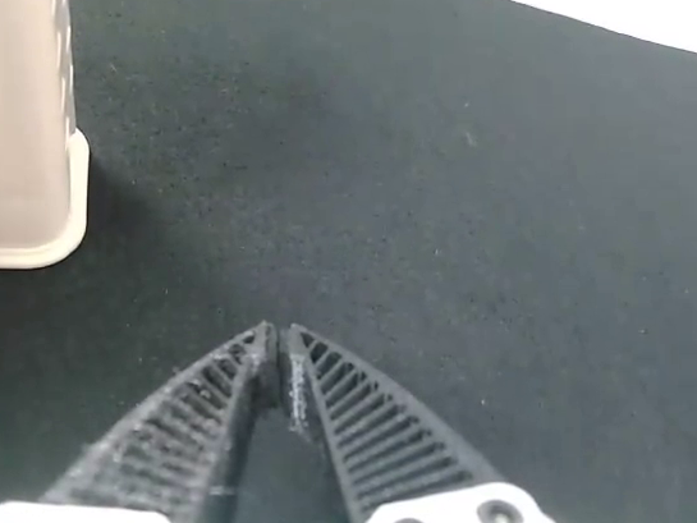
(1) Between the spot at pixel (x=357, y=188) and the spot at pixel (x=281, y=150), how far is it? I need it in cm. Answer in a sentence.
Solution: The spot at pixel (x=357, y=188) lies at a distance from the spot at pixel (x=281, y=150) of about 3.8 centimetres.
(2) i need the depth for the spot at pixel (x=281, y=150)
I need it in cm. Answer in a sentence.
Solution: The scene depth at the spot at pixel (x=281, y=150) is 25.6 centimetres.
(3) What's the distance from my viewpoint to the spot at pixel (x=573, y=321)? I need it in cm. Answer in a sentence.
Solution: The camera sees the spot at pixel (x=573, y=321) at a depth of 25.2 centimetres.
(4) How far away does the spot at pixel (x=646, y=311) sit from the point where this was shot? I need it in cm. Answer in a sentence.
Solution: The range from the camera to the spot at pixel (x=646, y=311) is 26.8 centimetres.
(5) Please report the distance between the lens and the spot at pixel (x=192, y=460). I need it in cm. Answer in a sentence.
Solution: The spot at pixel (x=192, y=460) sits 8.9 centimetres from the camera.
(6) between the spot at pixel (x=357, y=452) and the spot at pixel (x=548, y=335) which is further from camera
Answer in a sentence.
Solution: Given the spot at pixel (x=357, y=452) and the spot at pixel (x=548, y=335), the farther one from the lens is the spot at pixel (x=548, y=335).
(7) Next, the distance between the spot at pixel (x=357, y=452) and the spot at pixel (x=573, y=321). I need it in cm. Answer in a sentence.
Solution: A string stretched from the spot at pixel (x=357, y=452) to the spot at pixel (x=573, y=321) would measure 18.5 centimetres.
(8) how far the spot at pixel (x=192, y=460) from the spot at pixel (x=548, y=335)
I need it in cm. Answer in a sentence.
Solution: Taking depth into account, the spot at pixel (x=192, y=460) and the spot at pixel (x=548, y=335) are 18.7 centimetres apart.
